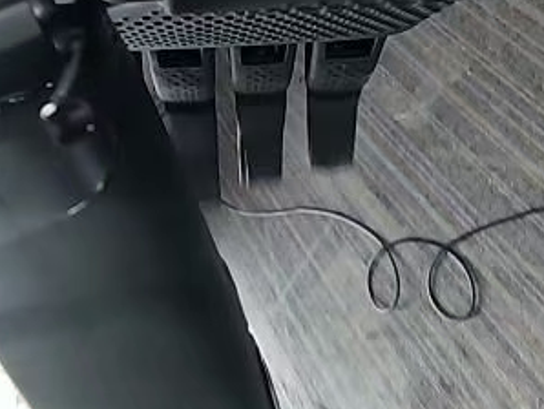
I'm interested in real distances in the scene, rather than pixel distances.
what is distance between pixel 455,245 and pixel 398,84 Answer: 24.6 centimetres.
what is distance between pixel 238,313 and pixel 384,79 Answer: 84.2 centimetres.
what is distance between pixel 517,305 and pixel 170,375 Answer: 76.4 centimetres.
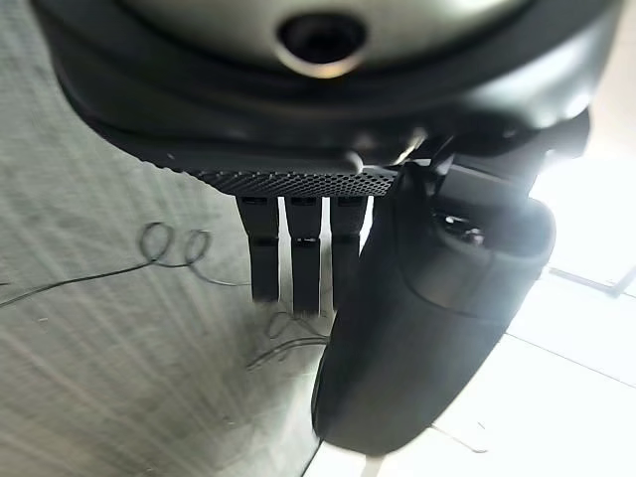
what is distance between pixel 194,19 and pixel 213,278 Answer: 97.9 centimetres.
what is distance between pixel 353,309 and pixel 47,76 Answer: 69.0 centimetres.
what is distance between pixel 160,405 and pixel 122,208 Answer: 64.9 centimetres.
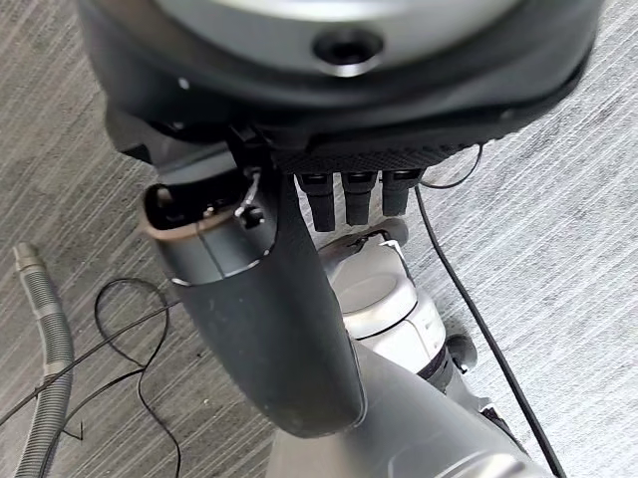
what is distance between pixel 628,446 and pixel 559,188 Answer: 53.7 centimetres.
what is distance between pixel 597,107 and pixel 615,63 Answer: 7.3 centimetres.
what is distance between pixel 185,262 and pixel 559,138 Answer: 64.5 centimetres.
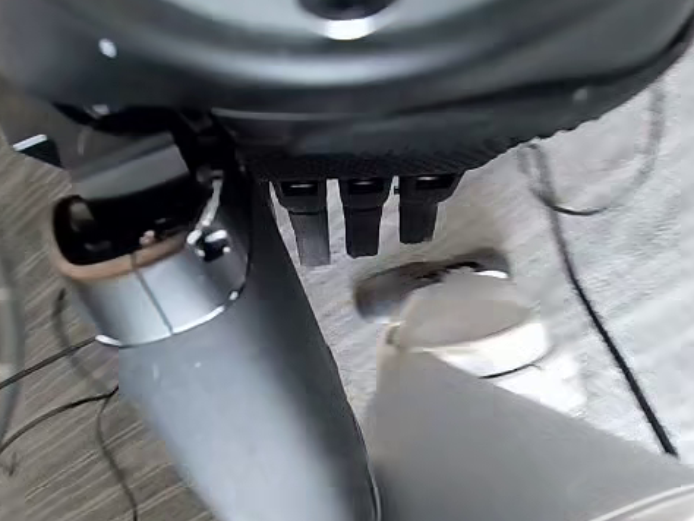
what is distance between pixel 208,425 and pixel 640,461 Answer: 11.8 centimetres.
what is distance between pixel 425,133 and pixel 277,287 Answer: 3.2 centimetres.
what is distance between pixel 489,469 and pixel 598,467 Answer: 2.8 centimetres.
